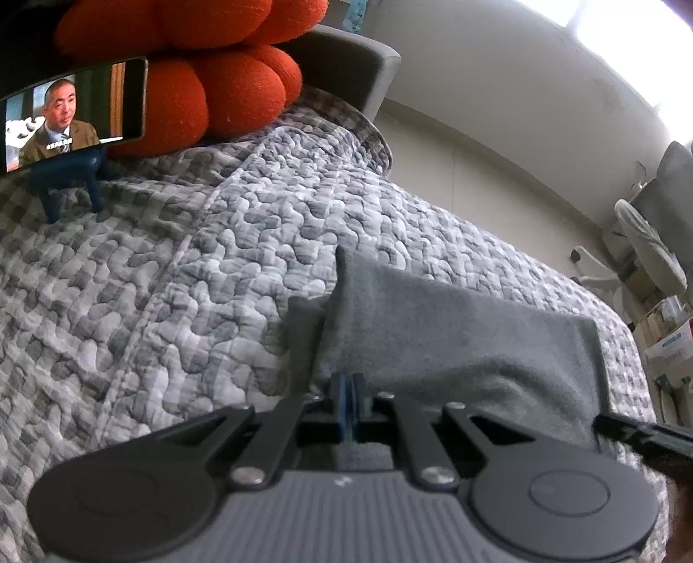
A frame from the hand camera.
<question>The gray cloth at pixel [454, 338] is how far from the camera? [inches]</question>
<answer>approximately 7.9 inches</answer>
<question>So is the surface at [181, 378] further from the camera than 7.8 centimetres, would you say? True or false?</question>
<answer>true</answer>
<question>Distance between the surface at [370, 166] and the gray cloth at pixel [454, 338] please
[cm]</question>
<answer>approximately 40.9 centimetres</answer>
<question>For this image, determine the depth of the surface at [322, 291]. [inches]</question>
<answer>approximately 8.9 inches</answer>
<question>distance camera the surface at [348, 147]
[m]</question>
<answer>approximately 0.462 metres</answer>
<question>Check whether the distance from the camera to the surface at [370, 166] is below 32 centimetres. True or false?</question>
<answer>false</answer>
